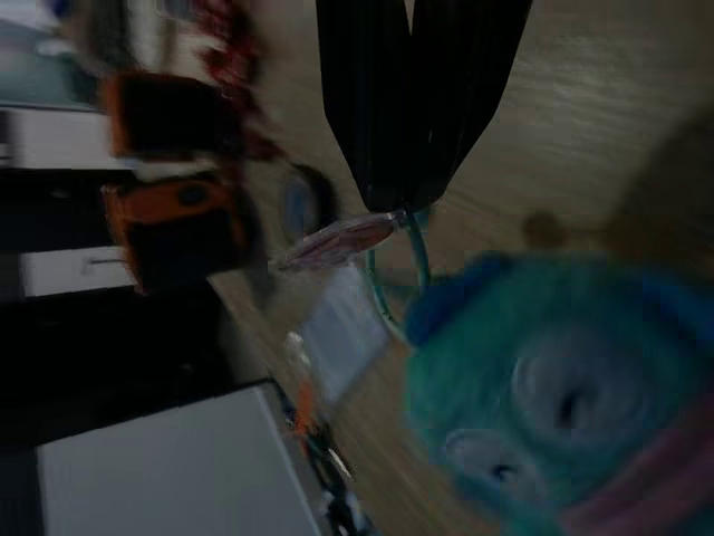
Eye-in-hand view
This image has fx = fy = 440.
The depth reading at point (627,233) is 12.9 cm.
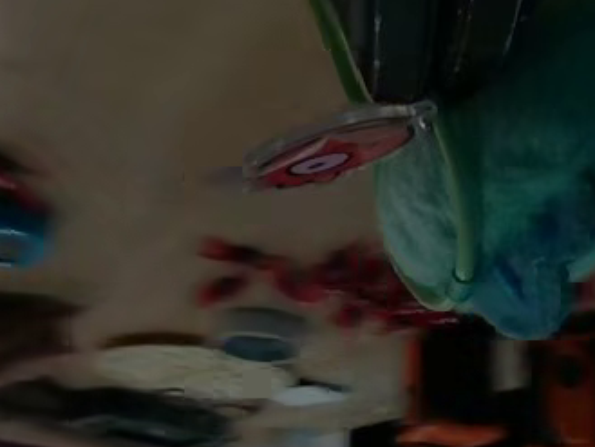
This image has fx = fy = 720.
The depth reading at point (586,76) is 9.2 cm.
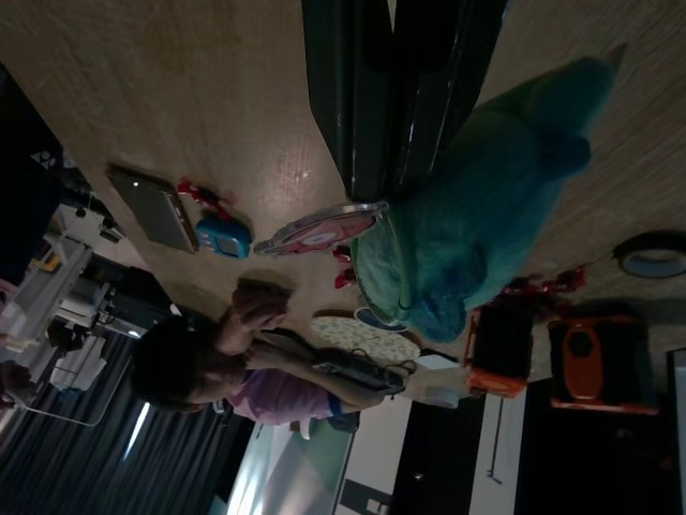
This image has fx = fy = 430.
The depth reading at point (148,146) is 38.9 cm.
